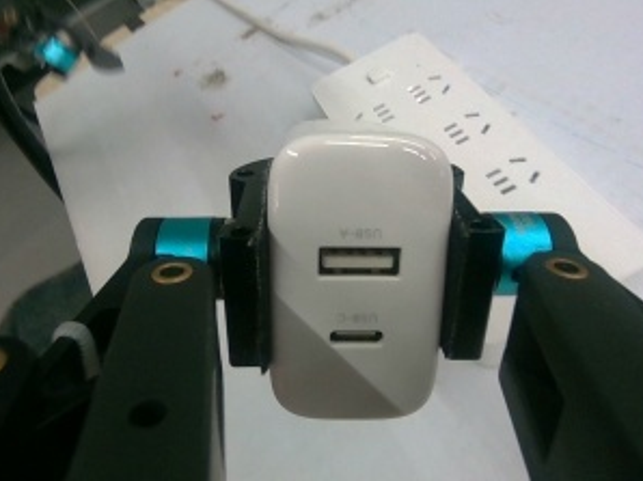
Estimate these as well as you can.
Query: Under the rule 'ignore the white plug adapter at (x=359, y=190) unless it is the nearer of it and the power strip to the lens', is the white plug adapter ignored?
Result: no
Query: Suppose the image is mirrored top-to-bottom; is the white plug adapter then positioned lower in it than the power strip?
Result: no
